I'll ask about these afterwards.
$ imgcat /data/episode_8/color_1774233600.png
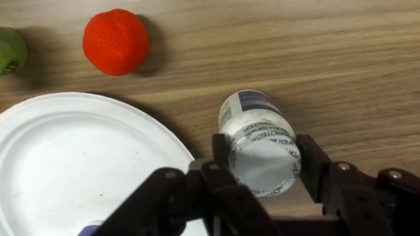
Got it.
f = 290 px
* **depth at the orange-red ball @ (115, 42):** 18 cm.
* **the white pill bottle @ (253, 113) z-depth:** 17 cm.
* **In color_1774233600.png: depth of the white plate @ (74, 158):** 26 cm.
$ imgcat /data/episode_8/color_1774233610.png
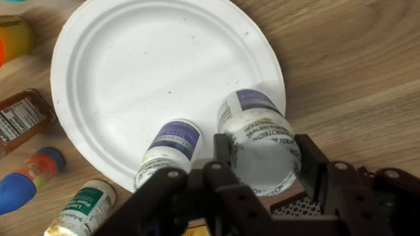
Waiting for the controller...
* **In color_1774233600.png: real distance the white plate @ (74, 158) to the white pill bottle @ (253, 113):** 18 cm.
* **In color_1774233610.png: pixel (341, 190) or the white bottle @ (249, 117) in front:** Pixel (341, 190).
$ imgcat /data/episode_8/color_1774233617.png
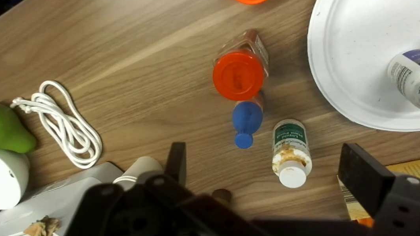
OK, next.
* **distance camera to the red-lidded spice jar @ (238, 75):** 25 cm.
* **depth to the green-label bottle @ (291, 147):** 31 cm.
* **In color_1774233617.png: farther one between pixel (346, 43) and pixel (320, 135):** Pixel (320, 135).
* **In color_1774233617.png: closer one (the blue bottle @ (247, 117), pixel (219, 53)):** The blue bottle @ (247, 117).
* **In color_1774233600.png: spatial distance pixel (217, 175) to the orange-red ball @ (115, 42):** 11 cm.
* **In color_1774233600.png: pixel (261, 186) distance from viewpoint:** 16 cm.
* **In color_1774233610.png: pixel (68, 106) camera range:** 28 cm.
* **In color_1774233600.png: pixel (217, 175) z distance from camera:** 12 cm.
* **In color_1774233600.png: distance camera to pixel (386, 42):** 21 cm.
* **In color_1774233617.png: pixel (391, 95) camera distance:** 33 cm.
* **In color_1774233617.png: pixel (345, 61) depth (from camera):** 32 cm.
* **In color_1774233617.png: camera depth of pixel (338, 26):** 31 cm.
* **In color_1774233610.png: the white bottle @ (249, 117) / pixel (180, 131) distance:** 10 cm.
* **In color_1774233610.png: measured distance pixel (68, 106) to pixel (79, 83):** 3 cm.
